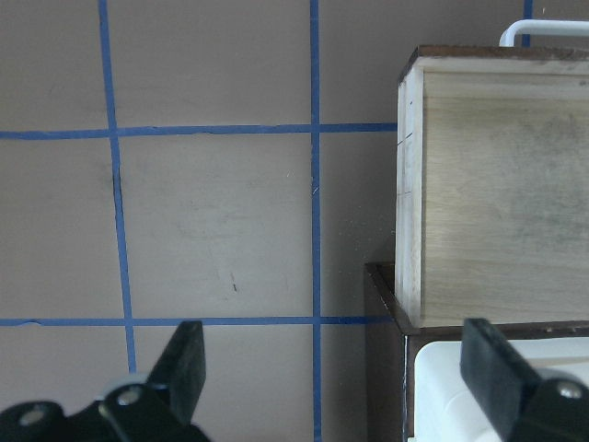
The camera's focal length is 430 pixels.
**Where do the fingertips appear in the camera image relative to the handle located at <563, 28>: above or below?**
below

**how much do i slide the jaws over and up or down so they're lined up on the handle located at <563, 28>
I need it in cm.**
right: 20.6 centimeters, up: 15.6 centimeters

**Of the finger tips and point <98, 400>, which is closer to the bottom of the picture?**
point <98, 400>

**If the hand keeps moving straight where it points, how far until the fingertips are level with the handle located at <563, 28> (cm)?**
24.7 centimeters

